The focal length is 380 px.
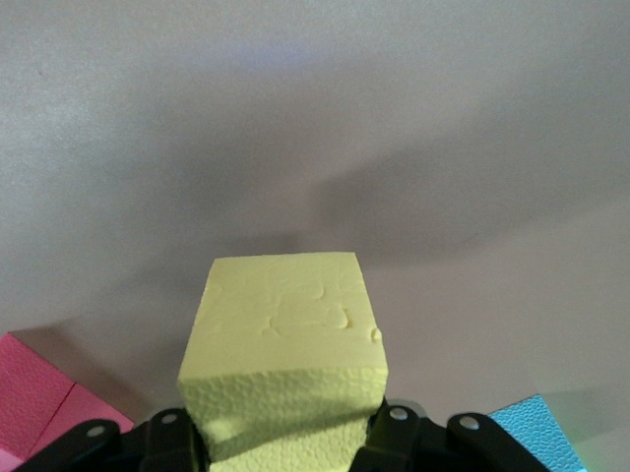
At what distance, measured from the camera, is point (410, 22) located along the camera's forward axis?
0.560 feet

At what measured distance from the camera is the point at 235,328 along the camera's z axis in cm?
12.1

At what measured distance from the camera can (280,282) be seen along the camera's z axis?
14.2 cm

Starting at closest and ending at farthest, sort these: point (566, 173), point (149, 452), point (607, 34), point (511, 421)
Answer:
point (149, 452), point (607, 34), point (566, 173), point (511, 421)

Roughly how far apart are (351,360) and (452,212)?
0.137 meters

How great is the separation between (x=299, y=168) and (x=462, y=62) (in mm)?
94

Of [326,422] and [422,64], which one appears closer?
[326,422]

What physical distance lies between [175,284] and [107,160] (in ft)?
0.276

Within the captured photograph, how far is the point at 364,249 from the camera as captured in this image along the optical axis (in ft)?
0.756

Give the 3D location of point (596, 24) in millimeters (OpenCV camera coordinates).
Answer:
(127, -98, 173)

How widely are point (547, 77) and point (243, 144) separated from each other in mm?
154

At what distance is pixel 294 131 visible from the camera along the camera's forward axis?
0.194 m

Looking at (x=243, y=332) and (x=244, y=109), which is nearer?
(x=243, y=332)

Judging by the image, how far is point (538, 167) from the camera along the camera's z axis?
0.206 metres

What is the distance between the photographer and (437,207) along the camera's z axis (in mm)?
218

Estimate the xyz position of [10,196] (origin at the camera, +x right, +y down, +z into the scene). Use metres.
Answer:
(-0.170, -0.023, 0.209)

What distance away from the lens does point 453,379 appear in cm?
28.9

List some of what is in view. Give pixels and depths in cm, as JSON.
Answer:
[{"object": "yellow block", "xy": [284, 359], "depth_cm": 11.1}]
